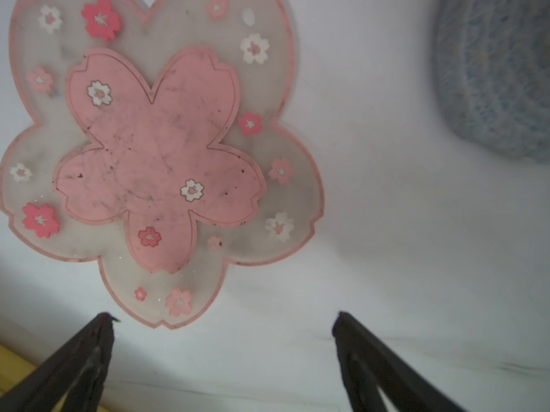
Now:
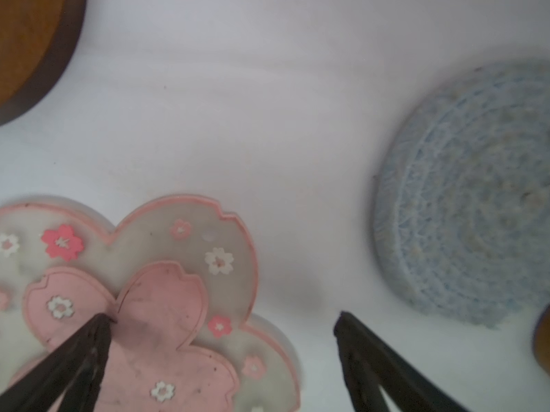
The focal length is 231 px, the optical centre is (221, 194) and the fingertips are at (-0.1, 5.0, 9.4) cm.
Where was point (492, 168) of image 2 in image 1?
out of view
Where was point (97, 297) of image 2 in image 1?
[134, 84]
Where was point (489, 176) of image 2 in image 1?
out of view
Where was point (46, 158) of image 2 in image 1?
out of view
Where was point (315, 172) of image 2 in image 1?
out of view
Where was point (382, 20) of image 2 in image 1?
out of view
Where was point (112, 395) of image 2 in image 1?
[146, 190]
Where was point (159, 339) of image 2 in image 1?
[191, 134]
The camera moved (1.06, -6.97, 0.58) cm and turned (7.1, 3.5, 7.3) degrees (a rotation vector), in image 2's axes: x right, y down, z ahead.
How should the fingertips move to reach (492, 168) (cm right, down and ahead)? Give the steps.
Match in image 1: out of view, so can't triangulate
Depth by eye ≈ 9.5 cm
Right of the camera = (x - centre x) · depth / focal length = (492 - 221) · 9.5 / 231 = 11.1 cm
Down from the camera = (y - centre y) · depth / focal length = (168 - 194) · 9.5 / 231 = -1.1 cm
From the fingertips = (right, down, depth) - fingertips = (11.1, -1.1, 9.5) - (-0.1, 5.0, 9.4) = (11.2, -6.1, 0.1) cm
Between the fingers? no
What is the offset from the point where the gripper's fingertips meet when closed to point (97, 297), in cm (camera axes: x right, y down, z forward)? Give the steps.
Match in image 1: (134, 84)
Lens distortion: small
With the camera's turn undone = (134, 84) rotated by (-7.1, -3.5, -7.3) degrees = (111, 127)
Disparity in y = 127 - 297 = -170 px
Pixels from centre = 127 - 194 = -67 px
Depth = (focal length · move down - pixels from centre · move ahead) / disparity = (231 · (-6.97) - (-67) · 0.58) / (-170) = (-1610.07 - (-38.86)) / (-170) = -1571.21 / (-170) = 9.2 cm
Right of the camera ≈ -4.9 cm
Down from the camera ≈ 3.8 cm
From the fingertips = (right, down, depth) - fingertips = (-4.9, 3.8, 9.2) - (-0.1, 5.0, 9.4) = (-4.8, -1.2, -0.2) cm
Between the fingers? maybe
